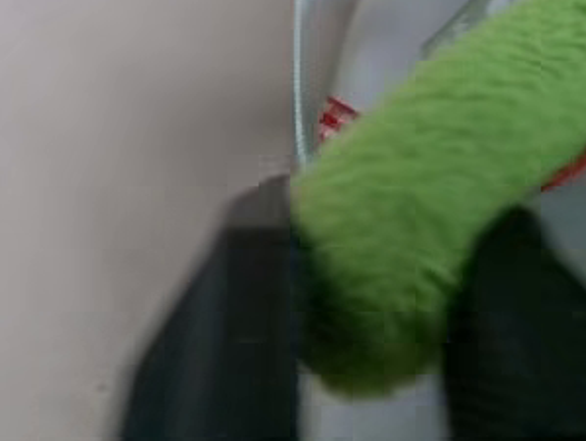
What's the camera depth reading for the spot at column 408, row 159, in cm? Answer in JSON.
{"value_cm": 7.4}
What's the camera depth reading for the green plush keychain seen at column 487, row 136, in cm? Answer in JSON.
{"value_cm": 7.3}
What's the camera depth reading for the spot at column 122, row 20, in cm? Answer in JSON.
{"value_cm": 27.5}
What's the camera depth reading for the spot at column 463, row 157, in cm? Answer in JSON.
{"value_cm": 7.3}
What's the camera depth reading for the spot at column 563, row 8, in cm? Answer in JSON.
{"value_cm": 7.7}
What's the camera depth reading for the spot at column 281, row 204, in cm? Answer in JSON.
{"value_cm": 8.0}
Estimate the camera's range to the spot at column 38, row 438. Measure in cm. Answer in JSON.
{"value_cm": 18.1}
Say the depth of the spot at column 539, row 114. Measure in cm. Answer in JSON.
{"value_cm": 7.3}
